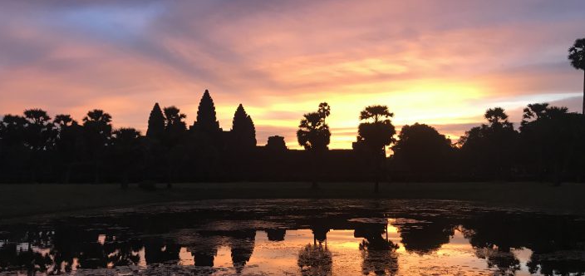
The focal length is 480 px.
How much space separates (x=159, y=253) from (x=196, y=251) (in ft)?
4.50

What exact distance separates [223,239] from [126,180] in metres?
34.0

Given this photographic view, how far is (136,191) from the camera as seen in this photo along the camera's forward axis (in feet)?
162

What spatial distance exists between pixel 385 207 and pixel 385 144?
20658 millimetres

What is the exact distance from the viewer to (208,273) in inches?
565

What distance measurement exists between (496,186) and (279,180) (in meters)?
32.2

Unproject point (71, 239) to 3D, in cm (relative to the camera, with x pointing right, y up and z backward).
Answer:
(-998, -455, -2154)

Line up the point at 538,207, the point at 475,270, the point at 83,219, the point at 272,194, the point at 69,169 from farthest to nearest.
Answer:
the point at 69,169 > the point at 272,194 > the point at 538,207 > the point at 83,219 > the point at 475,270

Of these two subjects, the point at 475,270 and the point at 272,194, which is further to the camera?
the point at 272,194

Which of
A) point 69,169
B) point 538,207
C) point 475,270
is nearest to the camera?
point 475,270

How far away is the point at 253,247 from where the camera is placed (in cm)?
1937

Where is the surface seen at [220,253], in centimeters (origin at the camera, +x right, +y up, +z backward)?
(-269, -430, -1787)

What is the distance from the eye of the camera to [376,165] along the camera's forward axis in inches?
2317

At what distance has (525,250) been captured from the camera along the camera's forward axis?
18.5 metres

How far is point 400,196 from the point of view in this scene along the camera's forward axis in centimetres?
5230

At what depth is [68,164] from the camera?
2640 inches

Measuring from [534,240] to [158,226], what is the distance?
18760mm

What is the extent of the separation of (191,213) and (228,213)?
2.62 metres

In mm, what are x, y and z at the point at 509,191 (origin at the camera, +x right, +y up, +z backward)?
(22660, -5591, -49941)

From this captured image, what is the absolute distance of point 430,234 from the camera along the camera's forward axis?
2296 centimetres

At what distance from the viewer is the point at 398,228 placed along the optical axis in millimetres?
25490

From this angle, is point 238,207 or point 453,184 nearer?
point 238,207
